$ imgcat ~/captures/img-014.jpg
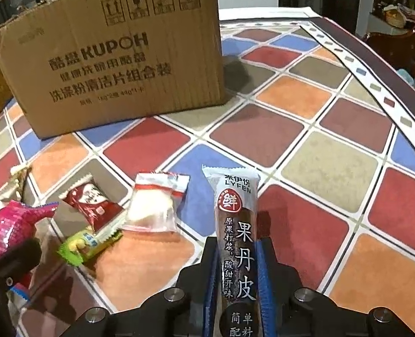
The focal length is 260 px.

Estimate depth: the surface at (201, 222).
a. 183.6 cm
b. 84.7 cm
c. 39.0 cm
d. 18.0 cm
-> d. 18.0 cm
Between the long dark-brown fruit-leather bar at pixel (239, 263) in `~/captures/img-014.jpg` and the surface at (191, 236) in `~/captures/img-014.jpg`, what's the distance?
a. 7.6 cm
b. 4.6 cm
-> a. 7.6 cm
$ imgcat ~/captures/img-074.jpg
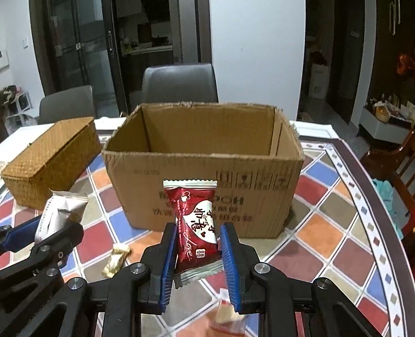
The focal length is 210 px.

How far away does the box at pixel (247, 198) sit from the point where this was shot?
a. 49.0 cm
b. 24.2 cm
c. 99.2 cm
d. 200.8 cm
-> b. 24.2 cm
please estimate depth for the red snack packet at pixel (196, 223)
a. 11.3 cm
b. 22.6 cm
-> a. 11.3 cm
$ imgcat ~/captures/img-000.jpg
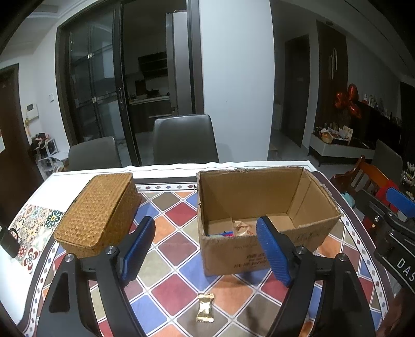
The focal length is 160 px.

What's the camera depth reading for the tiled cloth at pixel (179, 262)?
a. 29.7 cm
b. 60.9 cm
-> a. 29.7 cm
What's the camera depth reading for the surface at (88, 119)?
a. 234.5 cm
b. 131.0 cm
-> b. 131.0 cm
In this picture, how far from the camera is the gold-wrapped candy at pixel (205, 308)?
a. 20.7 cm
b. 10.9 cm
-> a. 20.7 cm
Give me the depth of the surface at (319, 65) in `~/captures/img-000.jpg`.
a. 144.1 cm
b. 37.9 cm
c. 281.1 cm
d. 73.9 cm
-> a. 144.1 cm
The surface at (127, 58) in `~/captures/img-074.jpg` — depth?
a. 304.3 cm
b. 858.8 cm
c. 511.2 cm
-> a. 304.3 cm
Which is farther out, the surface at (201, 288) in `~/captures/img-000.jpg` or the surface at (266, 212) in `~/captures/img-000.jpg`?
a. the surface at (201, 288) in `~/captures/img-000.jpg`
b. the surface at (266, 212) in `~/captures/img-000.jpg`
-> b. the surface at (266, 212) in `~/captures/img-000.jpg`
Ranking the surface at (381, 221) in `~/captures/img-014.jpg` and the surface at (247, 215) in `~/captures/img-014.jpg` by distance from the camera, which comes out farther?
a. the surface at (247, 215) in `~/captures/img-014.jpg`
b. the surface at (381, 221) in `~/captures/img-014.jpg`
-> b. the surface at (381, 221) in `~/captures/img-014.jpg`
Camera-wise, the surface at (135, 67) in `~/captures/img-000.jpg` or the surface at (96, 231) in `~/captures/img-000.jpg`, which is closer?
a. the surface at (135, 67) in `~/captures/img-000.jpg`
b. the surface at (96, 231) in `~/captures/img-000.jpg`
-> b. the surface at (96, 231) in `~/captures/img-000.jpg`
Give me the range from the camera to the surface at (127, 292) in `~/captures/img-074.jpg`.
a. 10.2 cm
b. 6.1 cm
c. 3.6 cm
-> b. 6.1 cm
